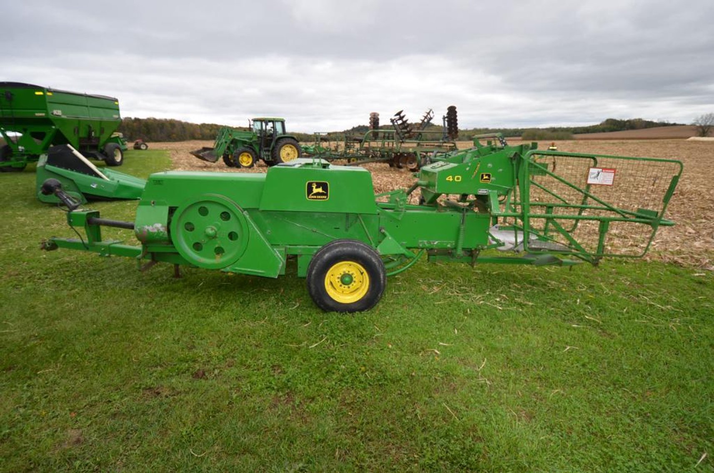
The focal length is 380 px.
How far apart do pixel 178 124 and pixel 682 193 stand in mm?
45251

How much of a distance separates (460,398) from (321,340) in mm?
1342

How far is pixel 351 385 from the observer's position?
2988 mm

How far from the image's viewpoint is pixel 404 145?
705 inches

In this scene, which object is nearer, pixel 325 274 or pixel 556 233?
pixel 325 274

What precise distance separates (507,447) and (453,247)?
95.6 inches

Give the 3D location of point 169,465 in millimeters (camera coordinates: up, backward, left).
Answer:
(-1383, -2293, 1134)

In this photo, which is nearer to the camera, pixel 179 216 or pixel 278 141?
pixel 179 216

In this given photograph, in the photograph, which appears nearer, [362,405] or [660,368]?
[362,405]

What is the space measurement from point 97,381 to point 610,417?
152 inches

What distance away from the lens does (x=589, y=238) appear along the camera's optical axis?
7160mm

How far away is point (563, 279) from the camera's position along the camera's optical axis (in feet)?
17.3

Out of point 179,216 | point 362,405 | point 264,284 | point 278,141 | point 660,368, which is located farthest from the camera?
point 278,141

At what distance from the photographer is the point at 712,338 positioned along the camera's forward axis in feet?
12.5

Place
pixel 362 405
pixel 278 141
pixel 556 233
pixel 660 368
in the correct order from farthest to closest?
pixel 278 141 > pixel 556 233 > pixel 660 368 > pixel 362 405

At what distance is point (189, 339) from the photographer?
3549 mm

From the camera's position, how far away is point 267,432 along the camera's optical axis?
2541mm

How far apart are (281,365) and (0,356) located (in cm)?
243

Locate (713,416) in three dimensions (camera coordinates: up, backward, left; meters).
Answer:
(-1.33, -2.80, -2.63)

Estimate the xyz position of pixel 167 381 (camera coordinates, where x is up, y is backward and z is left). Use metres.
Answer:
(-1.14, -2.99, 1.49)

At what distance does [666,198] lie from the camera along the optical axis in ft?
13.8

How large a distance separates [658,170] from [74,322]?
19.2 m

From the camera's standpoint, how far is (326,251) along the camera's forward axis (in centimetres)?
394
